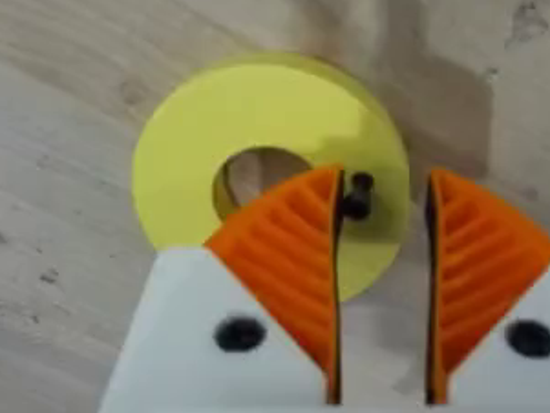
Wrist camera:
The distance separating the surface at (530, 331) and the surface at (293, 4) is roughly 11.9 cm.
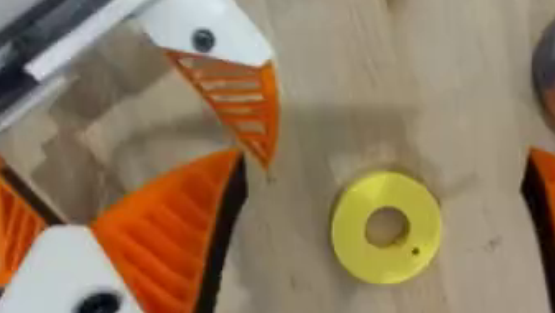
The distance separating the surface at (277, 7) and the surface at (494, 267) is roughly 27.9 cm.
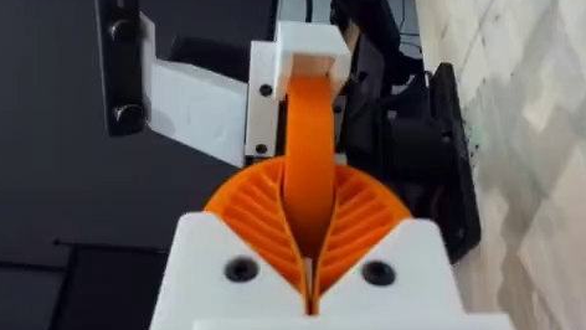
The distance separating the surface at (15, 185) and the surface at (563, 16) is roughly 278.9 cm.
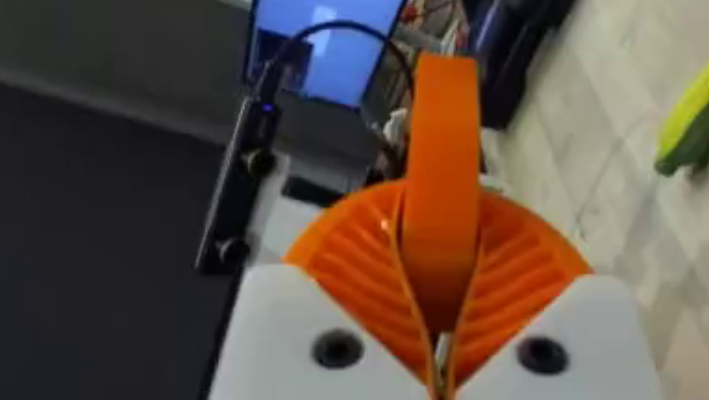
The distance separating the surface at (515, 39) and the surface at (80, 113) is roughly 329.9 cm.
